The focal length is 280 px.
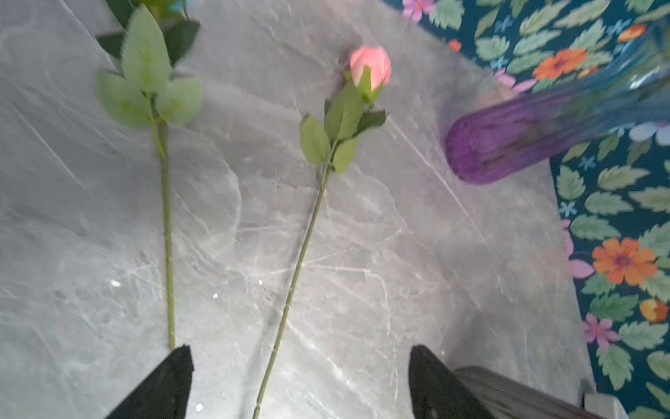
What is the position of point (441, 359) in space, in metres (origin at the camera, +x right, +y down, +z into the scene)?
(0.128, 0.172, 0.361)

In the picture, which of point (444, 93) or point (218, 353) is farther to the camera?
point (444, 93)

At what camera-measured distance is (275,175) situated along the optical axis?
27.0 centimetres

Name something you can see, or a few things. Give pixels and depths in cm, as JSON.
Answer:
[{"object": "pink bud", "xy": [374, 64], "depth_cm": 32.0}]

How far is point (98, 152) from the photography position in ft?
0.609

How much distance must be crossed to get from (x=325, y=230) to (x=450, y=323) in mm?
220

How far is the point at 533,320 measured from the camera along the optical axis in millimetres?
514

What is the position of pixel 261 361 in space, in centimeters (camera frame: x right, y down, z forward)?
(-6.3, 11.9, 22.9)

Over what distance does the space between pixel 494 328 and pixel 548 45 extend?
0.534 meters

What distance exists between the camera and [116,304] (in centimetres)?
17.7

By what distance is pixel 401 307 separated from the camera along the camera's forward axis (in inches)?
13.31

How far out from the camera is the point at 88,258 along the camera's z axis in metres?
0.172

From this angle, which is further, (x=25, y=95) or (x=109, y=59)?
(x=109, y=59)

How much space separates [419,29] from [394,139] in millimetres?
233

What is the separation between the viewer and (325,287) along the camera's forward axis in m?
0.281

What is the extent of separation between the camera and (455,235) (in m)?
0.431

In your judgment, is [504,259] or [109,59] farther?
[504,259]

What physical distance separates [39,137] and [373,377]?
1.123ft
